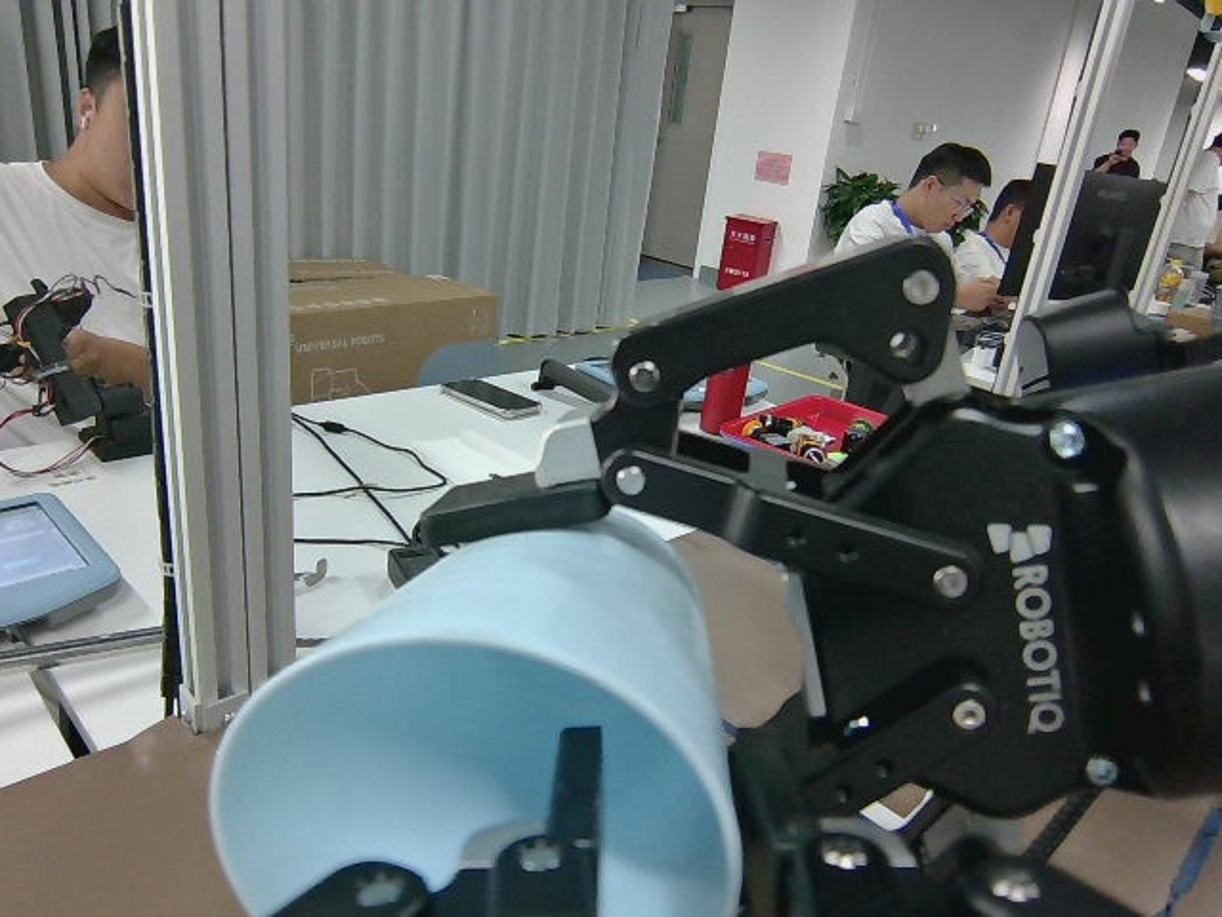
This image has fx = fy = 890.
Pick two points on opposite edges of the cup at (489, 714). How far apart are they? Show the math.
Actual size ≈ 8.1 cm
Opposite edges: (239, 714), (718, 714)
Size in the image = 718 − 239 = 479 px
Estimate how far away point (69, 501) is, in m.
0.950
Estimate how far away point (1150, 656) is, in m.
0.138
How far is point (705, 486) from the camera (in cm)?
15.8
